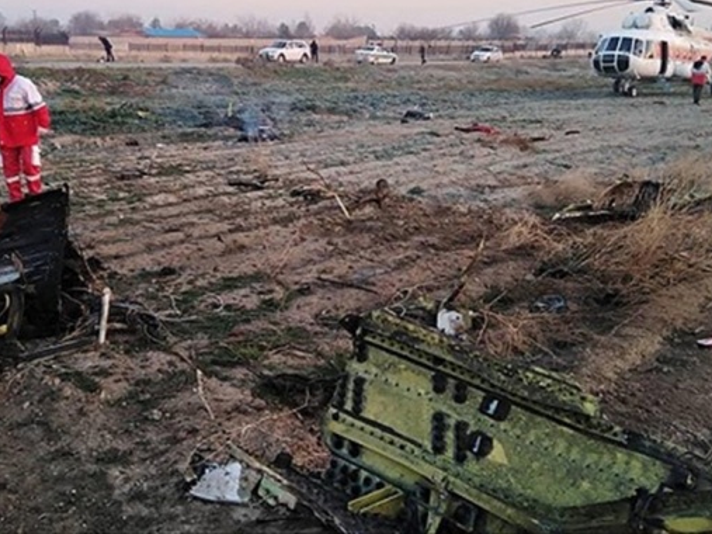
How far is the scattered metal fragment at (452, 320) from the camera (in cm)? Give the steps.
Edge pixels: (435, 322), (470, 322)
Physical span ≈ 20.8 cm
Span in pixels = 470 - 435 = 35 px
Focal length ≈ 840 px
Depth = focal length * physical span / span in pixels = 840 * 20.8 / 35 = 499.2 cm
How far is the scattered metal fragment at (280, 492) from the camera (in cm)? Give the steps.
Edge pixels: (258, 481), (295, 508)
Physical span ≈ 17.9 cm
Span in pixels = sqrt((295 - 258)^2 + (508 - 481)^2) = 46 px
Depth = focal length * physical span / span in pixels = 840 * 17.9 / 46 = 326.9 cm
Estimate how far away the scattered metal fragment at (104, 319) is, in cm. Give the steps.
Edge pixels: (107, 286), (100, 345)
Physical span ≈ 35.9 cm
Span in pixels = sqrt((107 - 100)^2 + (345 - 286)^2) = 59 px
Depth = focal length * physical span / span in pixels = 840 * 35.9 / 59 = 511.1 cm
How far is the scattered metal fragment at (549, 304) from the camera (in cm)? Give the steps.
Edge pixels: (530, 306), (567, 306)
Physical span ≈ 28.2 cm
Span in pixels = 567 - 530 = 37 px
Depth = focal length * physical span / span in pixels = 840 * 28.2 / 37 = 640.2 cm
